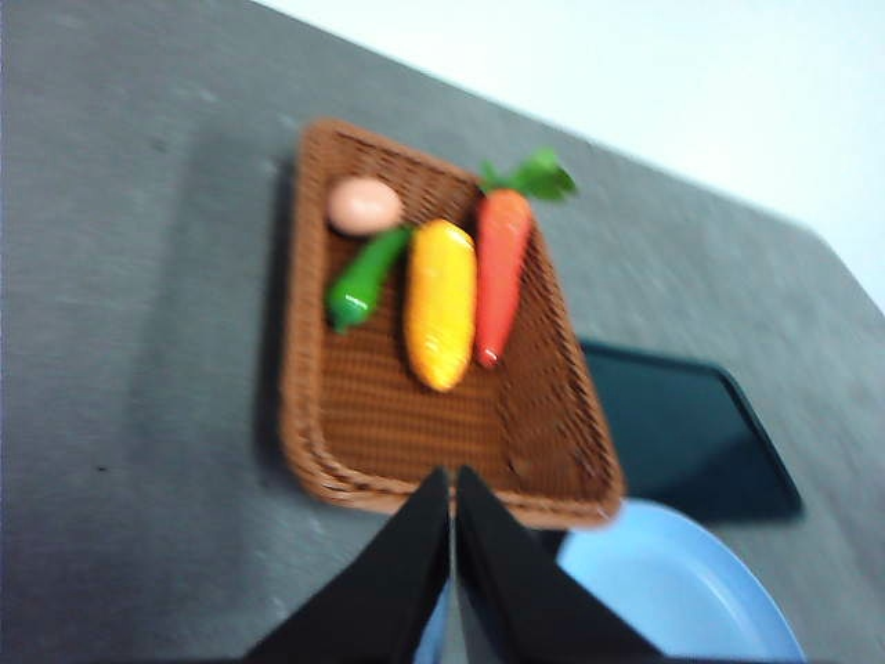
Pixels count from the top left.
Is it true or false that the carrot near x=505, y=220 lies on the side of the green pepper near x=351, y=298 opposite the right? false
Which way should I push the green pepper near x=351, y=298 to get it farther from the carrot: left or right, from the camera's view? left
